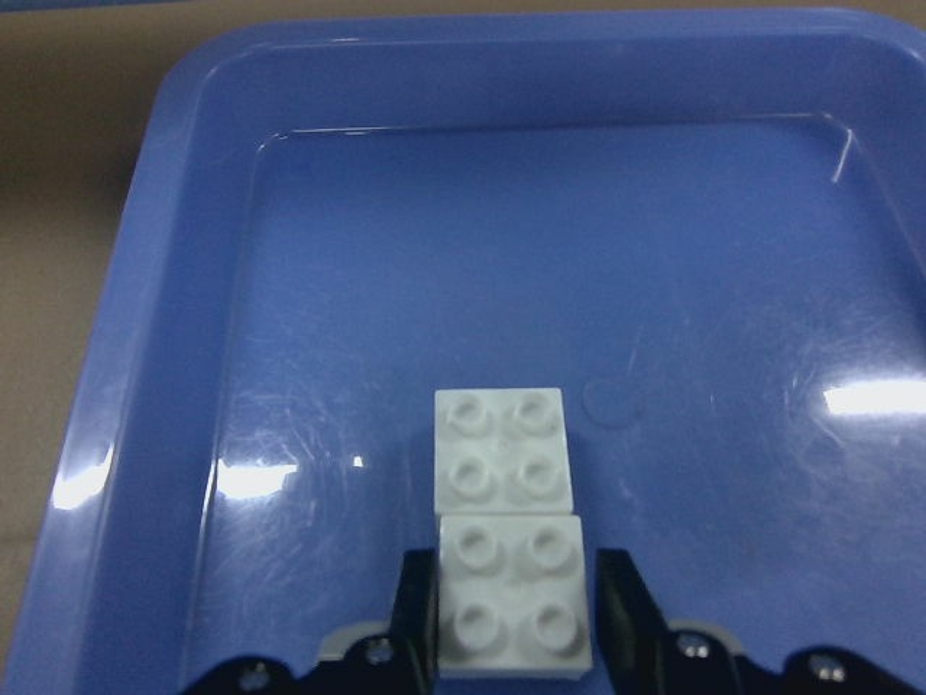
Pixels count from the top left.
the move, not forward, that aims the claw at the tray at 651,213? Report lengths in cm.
Right: 5.0 cm, then up: 9.5 cm.
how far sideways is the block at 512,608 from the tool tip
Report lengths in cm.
Left: 0.2 cm.
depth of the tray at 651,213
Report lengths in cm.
22.6 cm.
